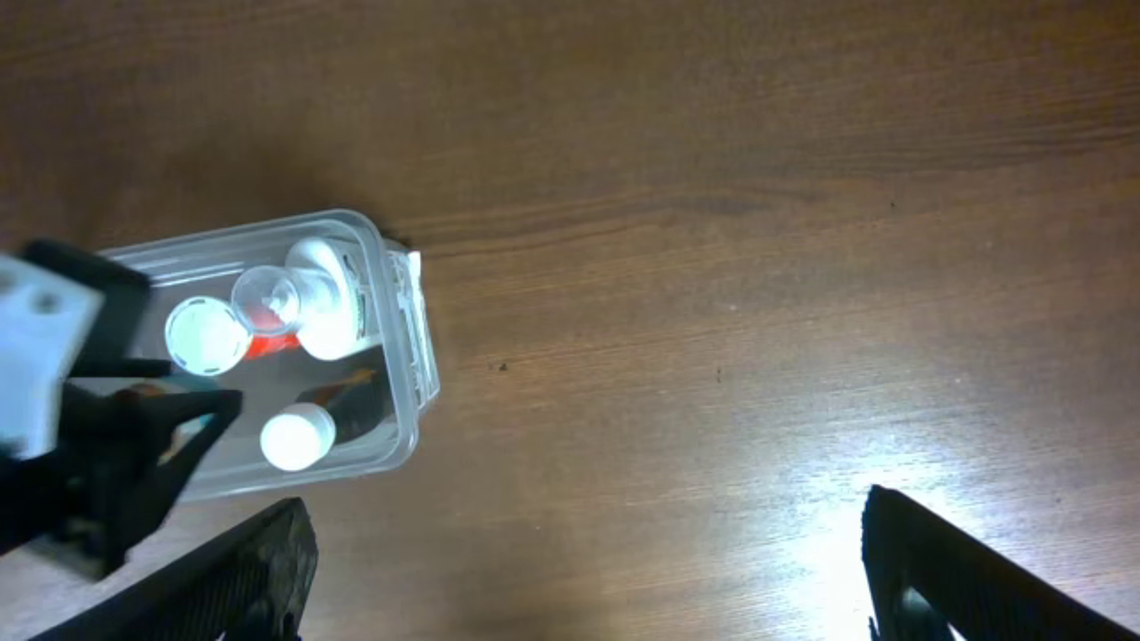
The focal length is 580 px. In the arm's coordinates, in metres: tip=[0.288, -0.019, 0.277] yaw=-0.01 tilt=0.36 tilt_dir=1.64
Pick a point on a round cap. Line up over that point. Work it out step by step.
Round cap: at (298, 433)
Where the gripper would land: (580, 342)
Offset right in the image ~ -0.134 m
Offset up in the image ~ -0.032 m
Image right, in the arm's axes = (cos(yaw), sin(yaw)) = (cos(-0.01), sin(-0.01)) = (1.000, -0.010)
Image up, in the arm's axes = (-sin(yaw), cos(yaw)) = (0.010, 1.000)
Move = offset right * image right + offset up * image up = -0.134 * (1.000, -0.010) + (-0.032) * (0.010, 1.000) = (-0.134, -0.031) m
Target = tip + move = (0.288, -0.019) + (-0.134, -0.031) = (0.154, -0.050) m
Distance to move = sqrt((-0.134)**2 + (-0.031)**2) = 0.138 m
Lined up before the move (within 0.02 m)? 0.138 >= 0.02, so no
